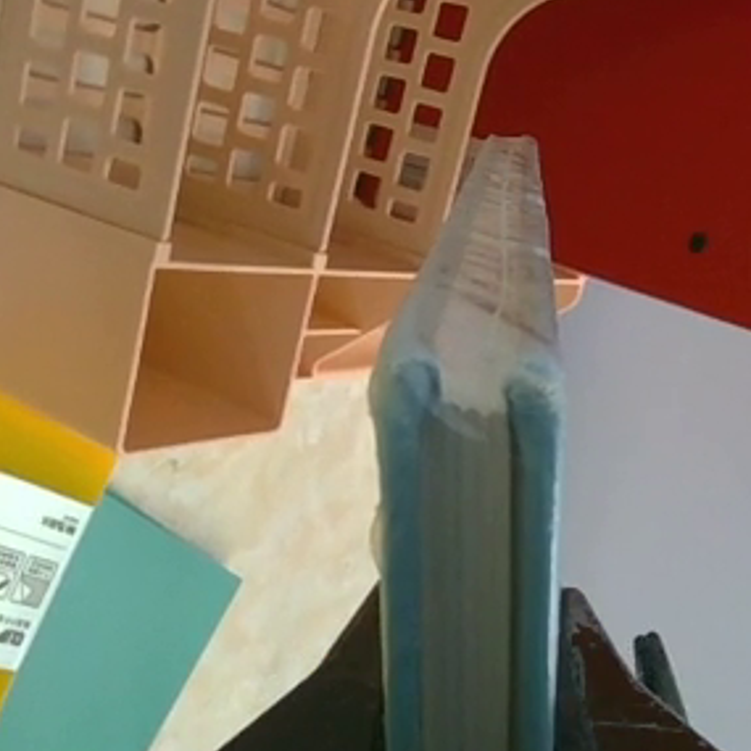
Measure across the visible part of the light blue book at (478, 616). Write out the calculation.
Real size: about 1.1 cm
Opposite edges: (383, 621), (554, 613)
Size in pixels = sqrt((554 - 383)^2 + (621 - 613)^2) = 171 px
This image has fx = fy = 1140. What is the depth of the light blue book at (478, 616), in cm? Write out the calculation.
Depth = focal length * real size / size in pixels = 1140 * 1.1 / 171 = 7.3 cm
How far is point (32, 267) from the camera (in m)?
0.364
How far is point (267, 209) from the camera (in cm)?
41.8
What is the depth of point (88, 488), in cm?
45.7
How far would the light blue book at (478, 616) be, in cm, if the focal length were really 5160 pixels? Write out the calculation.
Depth = focal length * real size / size in pixels = 5160 * 1.1 / 171 = 33.2 cm
